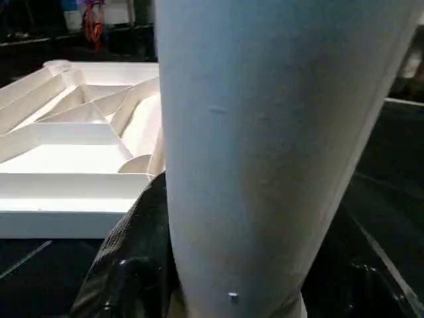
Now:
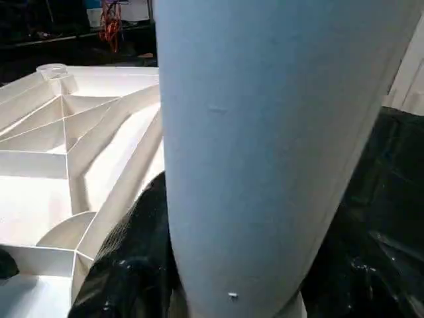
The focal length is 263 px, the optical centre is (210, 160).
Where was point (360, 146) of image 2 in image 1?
on the gripper
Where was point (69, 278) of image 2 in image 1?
hidden
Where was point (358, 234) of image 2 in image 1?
on the gripper
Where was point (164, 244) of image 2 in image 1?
on the gripper
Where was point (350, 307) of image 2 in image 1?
on the gripper
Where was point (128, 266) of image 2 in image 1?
on the gripper
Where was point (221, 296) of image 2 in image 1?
moved
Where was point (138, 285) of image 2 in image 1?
on the gripper
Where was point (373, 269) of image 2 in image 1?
on the gripper
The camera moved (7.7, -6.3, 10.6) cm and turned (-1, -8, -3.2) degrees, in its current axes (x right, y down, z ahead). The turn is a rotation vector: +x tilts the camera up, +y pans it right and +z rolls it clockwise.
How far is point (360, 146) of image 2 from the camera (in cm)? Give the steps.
Same point in image 1: it moves with the camera, so can't triangulate
Depth by eye: about 5.5 cm
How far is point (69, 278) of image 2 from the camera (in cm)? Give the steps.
Same point in image 1: hidden, so can't triangulate
Depth by eye: about 15.2 cm
